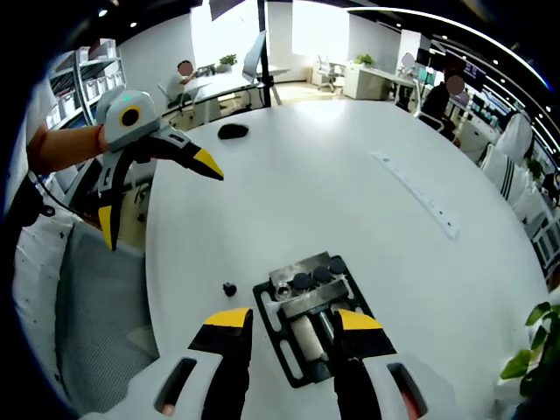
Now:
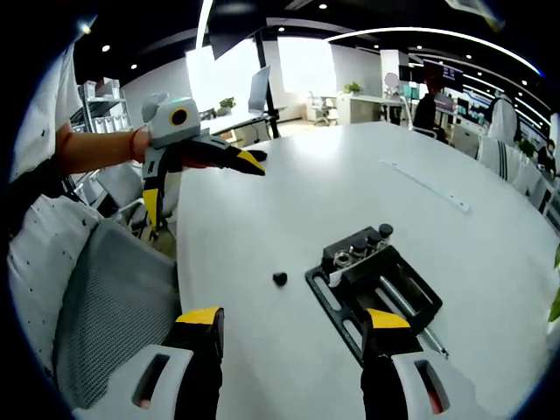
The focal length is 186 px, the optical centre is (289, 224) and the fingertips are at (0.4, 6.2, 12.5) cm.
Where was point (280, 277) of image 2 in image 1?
[230, 288]
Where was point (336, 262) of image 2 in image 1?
[276, 293]
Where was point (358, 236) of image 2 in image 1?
[305, 267]
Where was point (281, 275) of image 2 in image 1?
[230, 286]
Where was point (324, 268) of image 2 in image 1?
[270, 288]
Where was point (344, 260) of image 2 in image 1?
[285, 291]
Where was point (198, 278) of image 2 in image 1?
[162, 277]
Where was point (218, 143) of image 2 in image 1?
[177, 139]
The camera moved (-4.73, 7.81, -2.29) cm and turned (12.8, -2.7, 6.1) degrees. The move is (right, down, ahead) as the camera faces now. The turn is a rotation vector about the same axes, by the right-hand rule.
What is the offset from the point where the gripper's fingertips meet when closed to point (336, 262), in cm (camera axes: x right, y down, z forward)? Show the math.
In image 1: (276, 293)
Lens distortion: small
Without the rotation = (276, 293) rotated by (-12.8, 2.7, -6.1) degrees = (294, 346)
Disparity in y = 346 − 262 = 84 px
Pixels from centre = 346 − 224 = 122 px
Depth = (focal length × move down − pixels from centre × move ahead) / disparity = (186 × 7.81 − 122 × (-2.29)) / 84 = (1452.66 − (-279.38)) / 84 = 1732.04 / 84 = 20.6 cm
Right of the camera ≈ 5.4 cm
Down from the camera ≈ 4.3 cm
Offset = (right, down, depth) − fingertips = (5.4, 4.3, 20.6) − (0.4, 6.2, 12.5) = (5.0, -1.9, 8.1) cm
Is that point where the fingertips would close? no
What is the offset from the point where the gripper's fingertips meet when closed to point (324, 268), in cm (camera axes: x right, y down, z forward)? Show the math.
In image 1: (270, 288)
Lens distortion: small
Without the rotation = (270, 288) rotated by (-12.8, 2.7, -6.1) degrees = (287, 340)
Disparity in y = 340 − 268 = 72 px
Pixels from centre = 340 − 224 = 116 px
Depth = (focal length × move down − pixels from centre × move ahead) / disparity = (186 × 7.81 − 116 × (-2.29)) / 72 = (1452.66 − (-265.64)) / 72 = 1718.3 / 72 = 23.9 cm
Right of the camera ≈ 4.6 cm
Down from the camera ≈ 5.8 cm
Offset = (right, down, depth) − fingertips = (4.6, 5.8, 23.9) − (0.4, 6.2, 12.5) = (4.2, -0.4, 11.4) cm
Is that point where the fingertips would close? no
